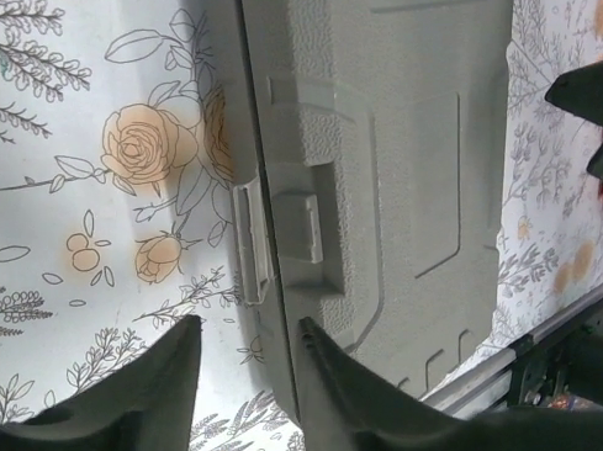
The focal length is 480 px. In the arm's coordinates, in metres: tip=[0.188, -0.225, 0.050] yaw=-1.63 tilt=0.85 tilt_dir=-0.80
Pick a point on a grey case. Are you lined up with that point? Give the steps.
Grey case: pixel (363, 72)
Going straight down, the gripper lands at: (180, 291)
Offset right in the picture ≈ 0.036 m
Offset up in the picture ≈ 0.075 m
Picture right, in the arm's axes = (cos(yaw), sin(yaw)) = (cos(-1.63), sin(-1.63)) = (-0.059, -0.998)
Picture up, in the arm's axes = (-sin(yaw), cos(yaw)) = (0.998, -0.059)
Move = offset right · picture right + offset up · picture up = 0.036 · (-0.059, -0.998) + 0.075 · (0.998, -0.059) = (0.073, -0.040) m
New position = tip + move = (0.188, -0.225) + (0.073, -0.040) = (0.261, -0.265) m
Distance to move = √(0.073² + (-0.040)²) = 0.083 m
Lined up (within 0.02 m)? 0.083 ≥ 0.02, so no
